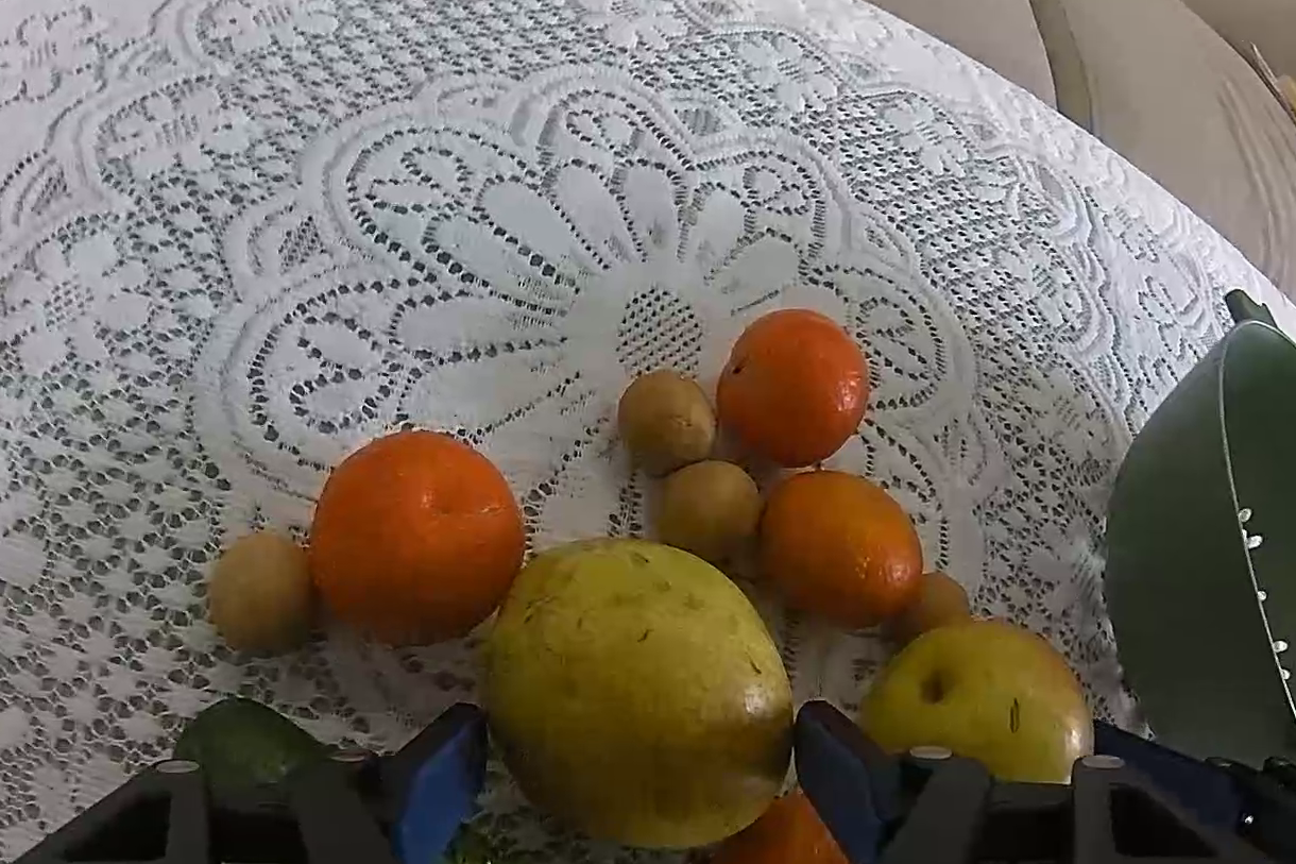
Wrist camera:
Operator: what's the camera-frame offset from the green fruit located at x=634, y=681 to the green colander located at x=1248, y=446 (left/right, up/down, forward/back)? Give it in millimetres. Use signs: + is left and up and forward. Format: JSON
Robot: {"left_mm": -283, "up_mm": 64, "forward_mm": 158}
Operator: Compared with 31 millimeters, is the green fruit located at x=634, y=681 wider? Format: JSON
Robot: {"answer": true}
